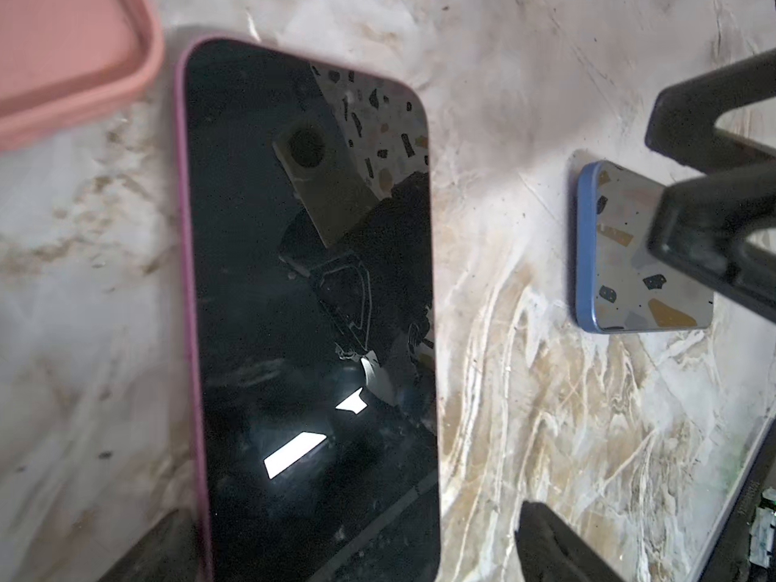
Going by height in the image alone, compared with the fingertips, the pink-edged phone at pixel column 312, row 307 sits higher.
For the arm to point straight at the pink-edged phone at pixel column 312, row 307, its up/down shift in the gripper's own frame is 37 millimetres up.
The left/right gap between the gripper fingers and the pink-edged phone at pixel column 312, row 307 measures 10 millimetres to the left.
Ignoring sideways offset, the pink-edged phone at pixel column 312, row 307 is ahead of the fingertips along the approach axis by 35 millimetres.
